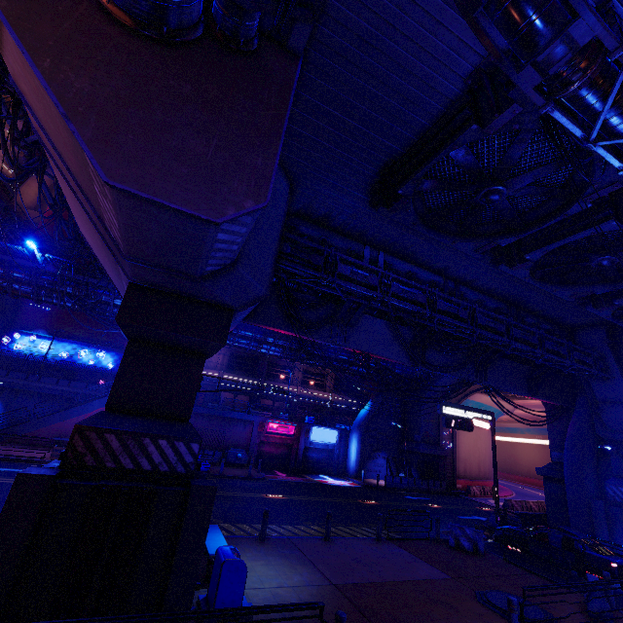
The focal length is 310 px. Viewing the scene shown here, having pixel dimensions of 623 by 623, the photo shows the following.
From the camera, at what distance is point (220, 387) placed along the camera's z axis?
3703cm

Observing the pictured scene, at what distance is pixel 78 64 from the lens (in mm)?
4953

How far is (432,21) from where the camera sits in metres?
6.59

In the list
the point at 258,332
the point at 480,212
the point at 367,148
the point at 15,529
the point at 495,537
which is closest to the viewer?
the point at 15,529

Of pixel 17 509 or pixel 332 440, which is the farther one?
pixel 332 440

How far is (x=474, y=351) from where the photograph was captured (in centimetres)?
1850

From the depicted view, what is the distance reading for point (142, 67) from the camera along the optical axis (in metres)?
5.43

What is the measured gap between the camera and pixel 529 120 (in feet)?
23.0

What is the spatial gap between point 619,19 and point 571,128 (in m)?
1.53

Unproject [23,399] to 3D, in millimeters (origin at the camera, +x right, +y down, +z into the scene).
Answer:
(-27386, 8387, 29656)

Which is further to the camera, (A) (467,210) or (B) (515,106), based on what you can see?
(A) (467,210)

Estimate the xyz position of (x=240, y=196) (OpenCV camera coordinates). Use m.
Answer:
(-1.27, -2.08, 5.61)

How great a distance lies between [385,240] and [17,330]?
43337mm

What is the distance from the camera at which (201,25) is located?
6.07m

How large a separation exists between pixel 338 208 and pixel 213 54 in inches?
281

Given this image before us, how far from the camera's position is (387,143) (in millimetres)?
9453

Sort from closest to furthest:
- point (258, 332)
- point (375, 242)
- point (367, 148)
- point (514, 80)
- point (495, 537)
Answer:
point (514, 80)
point (367, 148)
point (375, 242)
point (495, 537)
point (258, 332)

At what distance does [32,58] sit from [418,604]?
15.0 m

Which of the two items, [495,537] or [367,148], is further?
[495,537]

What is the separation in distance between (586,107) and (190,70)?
708 centimetres

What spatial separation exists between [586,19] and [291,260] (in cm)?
875

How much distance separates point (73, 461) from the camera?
7121mm

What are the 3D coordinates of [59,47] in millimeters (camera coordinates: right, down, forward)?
(-3957, -4156, 4898)
